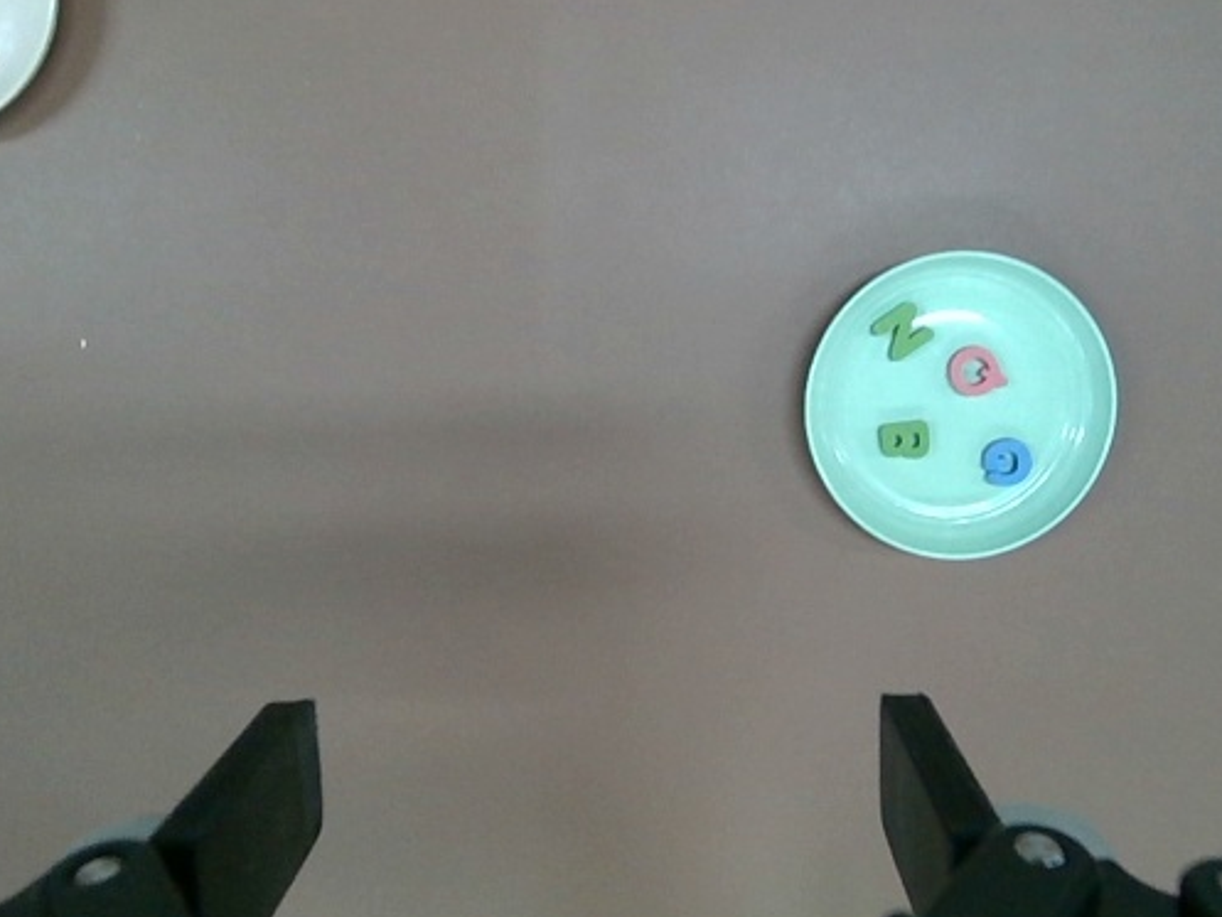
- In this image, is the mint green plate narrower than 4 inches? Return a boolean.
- false
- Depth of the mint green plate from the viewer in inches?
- 24.5 inches
